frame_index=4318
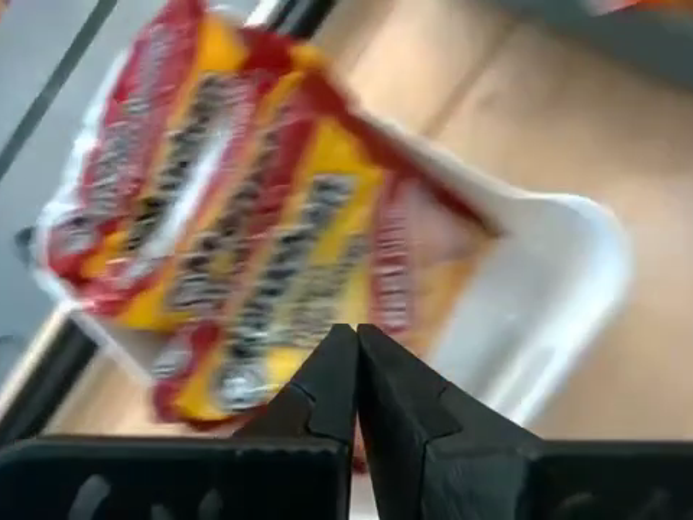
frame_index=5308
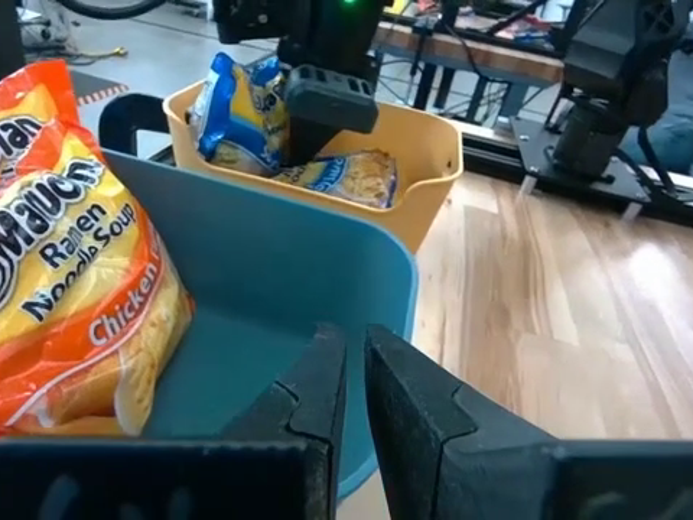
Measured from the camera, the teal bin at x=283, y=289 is 0.24 m away.
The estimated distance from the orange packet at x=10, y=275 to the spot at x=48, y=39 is 4.36 m.
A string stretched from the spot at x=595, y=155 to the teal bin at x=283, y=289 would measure 0.40 m.
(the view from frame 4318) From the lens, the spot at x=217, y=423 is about 0.15 m away.
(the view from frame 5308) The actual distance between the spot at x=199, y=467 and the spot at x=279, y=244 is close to 0.20 m.
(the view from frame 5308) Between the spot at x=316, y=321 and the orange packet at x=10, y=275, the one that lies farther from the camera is the spot at x=316, y=321.
